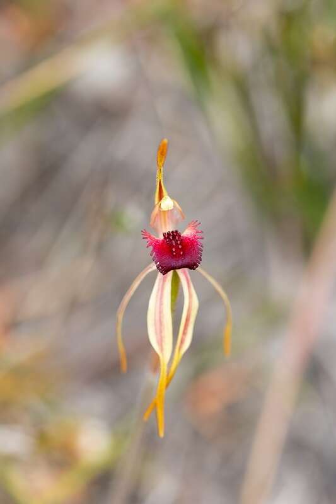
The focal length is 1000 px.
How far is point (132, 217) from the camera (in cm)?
31.9
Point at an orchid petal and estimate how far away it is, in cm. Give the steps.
Location: (161, 336)
Opposite edges: (161, 274), (161, 436)
Apparent size = 436 - 274 = 162 px
Real size ≈ 4.0 cm
Depth = focal length · real size / apparent size = 1000 · 4.0 / 162 = 24.7 cm
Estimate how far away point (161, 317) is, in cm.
24.8
